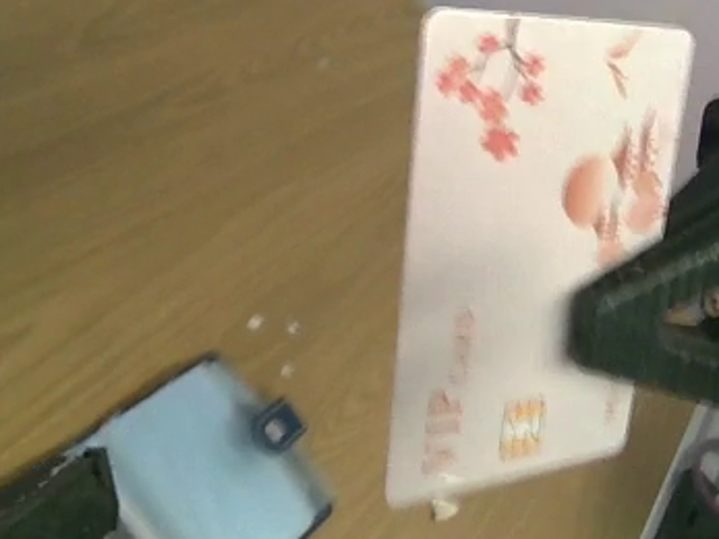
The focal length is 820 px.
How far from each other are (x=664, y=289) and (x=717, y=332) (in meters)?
0.047

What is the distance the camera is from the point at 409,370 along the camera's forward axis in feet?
0.443

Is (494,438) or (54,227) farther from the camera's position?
(54,227)

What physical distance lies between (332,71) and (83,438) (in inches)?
12.57

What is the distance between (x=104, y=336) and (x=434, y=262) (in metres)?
0.317

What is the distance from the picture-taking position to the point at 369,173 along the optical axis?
0.566 m

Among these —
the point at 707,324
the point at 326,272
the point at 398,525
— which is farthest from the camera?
the point at 326,272

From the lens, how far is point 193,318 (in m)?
0.443

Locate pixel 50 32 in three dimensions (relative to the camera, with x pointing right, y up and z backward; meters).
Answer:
(-0.176, 0.137, -0.481)

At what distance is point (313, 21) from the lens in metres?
0.610

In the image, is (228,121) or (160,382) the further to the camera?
(228,121)

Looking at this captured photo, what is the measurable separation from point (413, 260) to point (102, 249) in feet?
1.107

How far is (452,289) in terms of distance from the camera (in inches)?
5.22

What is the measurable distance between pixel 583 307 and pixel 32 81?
39.9 centimetres

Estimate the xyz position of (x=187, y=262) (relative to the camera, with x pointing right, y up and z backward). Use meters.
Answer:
(-0.092, 0.005, -0.458)

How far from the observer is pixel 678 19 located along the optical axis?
2.053ft

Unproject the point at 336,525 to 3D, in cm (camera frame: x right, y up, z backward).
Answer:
(-1.0, -13.0, -43.1)

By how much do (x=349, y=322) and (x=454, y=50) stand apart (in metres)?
0.383

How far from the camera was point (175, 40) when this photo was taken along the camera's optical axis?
0.527 m

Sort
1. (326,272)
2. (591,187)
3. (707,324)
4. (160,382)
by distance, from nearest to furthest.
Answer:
(591,187), (707,324), (160,382), (326,272)

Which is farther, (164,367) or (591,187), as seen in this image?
(164,367)

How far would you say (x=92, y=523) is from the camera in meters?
0.104

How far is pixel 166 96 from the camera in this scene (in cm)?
50.4
